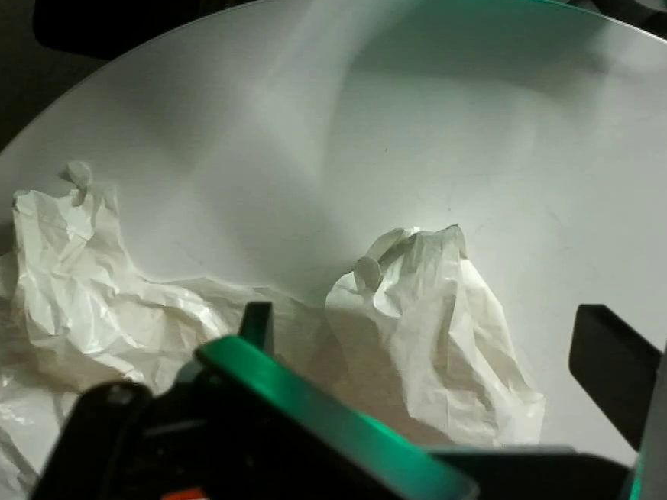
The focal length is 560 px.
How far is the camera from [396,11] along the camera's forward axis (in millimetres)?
417

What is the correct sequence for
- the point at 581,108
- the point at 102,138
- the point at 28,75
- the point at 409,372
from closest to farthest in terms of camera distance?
the point at 409,372 < the point at 581,108 < the point at 102,138 < the point at 28,75

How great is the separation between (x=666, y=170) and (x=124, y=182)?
0.413 m

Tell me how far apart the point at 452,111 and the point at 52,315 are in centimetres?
33.3

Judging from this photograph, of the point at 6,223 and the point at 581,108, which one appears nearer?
the point at 581,108

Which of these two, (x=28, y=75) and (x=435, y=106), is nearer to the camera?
(x=435, y=106)

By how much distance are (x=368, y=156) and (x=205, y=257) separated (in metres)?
0.158

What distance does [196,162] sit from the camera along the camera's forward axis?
1.486 ft

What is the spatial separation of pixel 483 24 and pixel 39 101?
126.3 cm

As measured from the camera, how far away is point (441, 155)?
424 millimetres

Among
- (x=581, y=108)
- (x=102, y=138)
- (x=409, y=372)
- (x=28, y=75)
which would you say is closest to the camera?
(x=409, y=372)

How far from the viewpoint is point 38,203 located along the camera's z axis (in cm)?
43.6

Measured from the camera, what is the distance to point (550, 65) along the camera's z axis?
1.326 ft

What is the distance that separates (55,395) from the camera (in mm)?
452

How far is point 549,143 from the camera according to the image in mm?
410

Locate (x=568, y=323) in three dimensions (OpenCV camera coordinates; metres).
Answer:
(0.174, 0.054, 0.420)

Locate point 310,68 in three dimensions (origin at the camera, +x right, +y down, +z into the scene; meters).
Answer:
(-0.018, -0.140, 0.430)

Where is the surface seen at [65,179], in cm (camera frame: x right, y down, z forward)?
(-22.7, -6.0, 46.8)

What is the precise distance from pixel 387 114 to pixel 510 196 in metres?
0.110

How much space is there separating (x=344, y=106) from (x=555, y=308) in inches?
8.65

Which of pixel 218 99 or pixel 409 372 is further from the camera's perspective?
pixel 218 99

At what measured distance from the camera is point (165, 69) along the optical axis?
446mm

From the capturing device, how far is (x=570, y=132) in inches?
16.03
